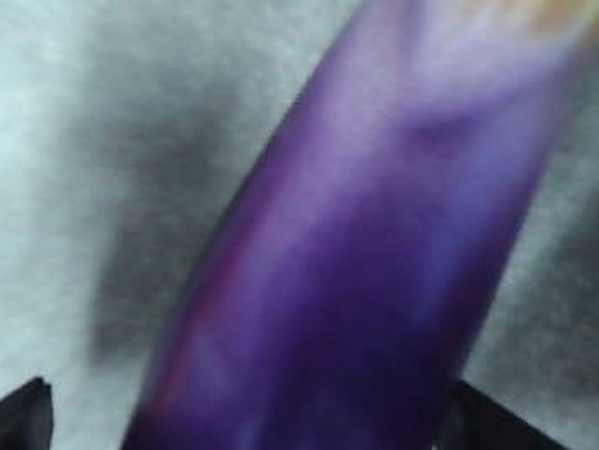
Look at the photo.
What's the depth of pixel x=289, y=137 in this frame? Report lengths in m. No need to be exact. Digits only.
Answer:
0.11
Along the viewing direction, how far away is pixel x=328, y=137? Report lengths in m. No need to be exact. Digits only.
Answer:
0.11
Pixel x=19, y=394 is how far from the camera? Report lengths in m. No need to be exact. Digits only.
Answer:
0.11
